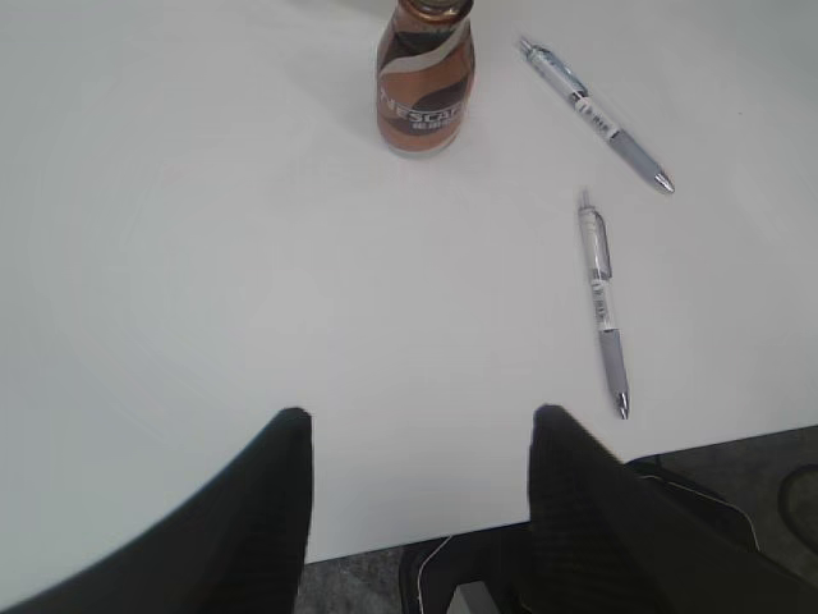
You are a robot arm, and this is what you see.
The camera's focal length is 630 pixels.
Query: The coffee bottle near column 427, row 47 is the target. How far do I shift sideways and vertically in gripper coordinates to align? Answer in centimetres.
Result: 0.5 centimetres right / 7.1 centimetres up
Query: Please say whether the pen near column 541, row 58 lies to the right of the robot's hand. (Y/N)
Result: Y
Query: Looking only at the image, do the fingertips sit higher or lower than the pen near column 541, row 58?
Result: Lower
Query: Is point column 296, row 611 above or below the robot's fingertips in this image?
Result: Below
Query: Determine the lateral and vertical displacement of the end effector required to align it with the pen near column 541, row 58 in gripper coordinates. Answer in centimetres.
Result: 8.7 centimetres right / 6.3 centimetres up
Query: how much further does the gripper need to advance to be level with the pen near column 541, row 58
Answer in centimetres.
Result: Approximately 36.9 centimetres
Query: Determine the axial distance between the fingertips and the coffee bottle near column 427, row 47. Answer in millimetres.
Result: Approximately 237 millimetres
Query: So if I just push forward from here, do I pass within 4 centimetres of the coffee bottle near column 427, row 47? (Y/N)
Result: N
